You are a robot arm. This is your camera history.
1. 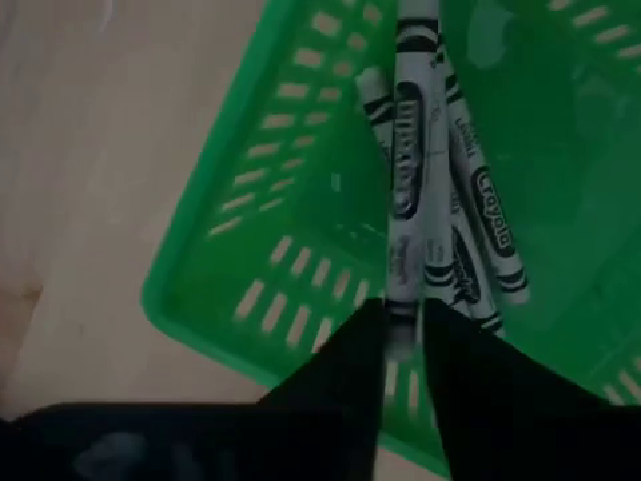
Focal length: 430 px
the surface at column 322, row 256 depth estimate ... 14.1 cm
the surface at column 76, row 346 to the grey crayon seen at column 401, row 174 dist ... 15.4 cm
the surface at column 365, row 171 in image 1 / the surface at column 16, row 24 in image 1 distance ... 11.1 cm
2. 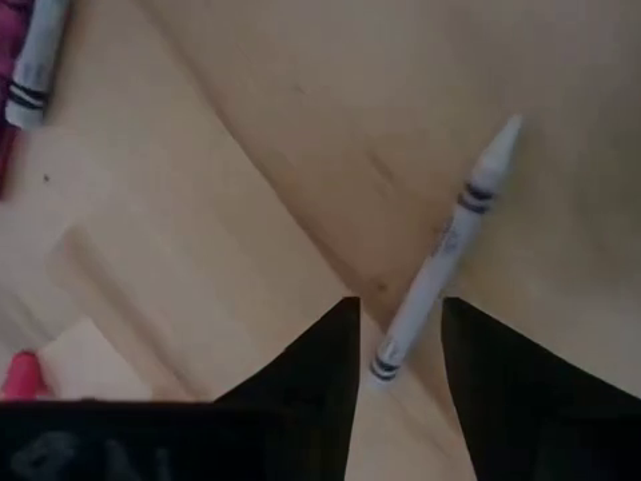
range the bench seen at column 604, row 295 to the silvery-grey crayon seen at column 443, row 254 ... 4.6 cm
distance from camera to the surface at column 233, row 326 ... 15.2 cm
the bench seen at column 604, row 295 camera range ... 11.3 cm
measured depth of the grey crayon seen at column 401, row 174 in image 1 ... 9.5 cm
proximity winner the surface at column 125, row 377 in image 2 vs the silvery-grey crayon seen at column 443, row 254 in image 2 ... the silvery-grey crayon seen at column 443, row 254 in image 2
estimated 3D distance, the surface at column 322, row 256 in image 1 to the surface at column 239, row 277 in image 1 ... 3.4 cm
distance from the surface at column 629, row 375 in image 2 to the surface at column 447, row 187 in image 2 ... 7.8 cm
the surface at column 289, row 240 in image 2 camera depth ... 13.6 cm
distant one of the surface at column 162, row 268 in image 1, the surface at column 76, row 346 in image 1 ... the surface at column 76, row 346 in image 1
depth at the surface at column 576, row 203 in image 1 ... 12.6 cm
